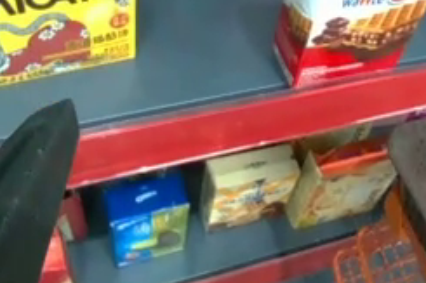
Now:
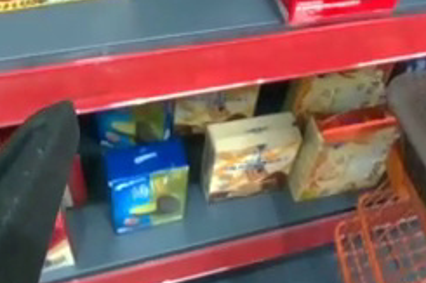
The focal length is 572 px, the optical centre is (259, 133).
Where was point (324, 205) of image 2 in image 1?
[321, 232]
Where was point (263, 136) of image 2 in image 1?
[262, 170]
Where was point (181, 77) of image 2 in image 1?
[186, 143]
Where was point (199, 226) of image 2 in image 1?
[198, 256]
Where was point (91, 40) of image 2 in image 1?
[99, 112]
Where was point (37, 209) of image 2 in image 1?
on the gripper
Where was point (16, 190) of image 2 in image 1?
on the gripper
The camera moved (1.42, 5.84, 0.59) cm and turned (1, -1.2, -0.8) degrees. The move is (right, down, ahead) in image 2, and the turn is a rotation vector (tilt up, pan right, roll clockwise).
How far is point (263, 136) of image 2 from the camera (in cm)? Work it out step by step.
Same point in image 1: (262, 170)
Lens distortion: small
Without the rotation = (262, 170) rotated by (-1, 1.2, 0.8) degrees = (273, 180)
Parallax in y = 180 - 136 = 44 px
Pixels from centre = 180 - 133 = 47 px
Depth = (focal length · move down - pixels from centre · move ahead) / parallax = (572 · 5.84 - 47 · 0.59) / 44 = (3340.48 - 27.73) / 44 = 3312.75 / 44 = 75.3 cm
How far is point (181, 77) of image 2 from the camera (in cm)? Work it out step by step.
Same point in image 1: (186, 143)
Lens distortion: small
Without the rotation = (186, 143) rotated by (-1, 1.2, 0.8) degrees = (198, 152)
Parallax in y = 152 - 77 = 75 px
Pixels from centre = 152 - 133 = 19 px
Depth = (focal length · move down - pixels from centre · move ahead) / parallax = (572 · 5.84 - 19 · 0.59) / 75 = (3340.48 - 11.21) / 75 = 3329.27 / 75 = 44.4 cm
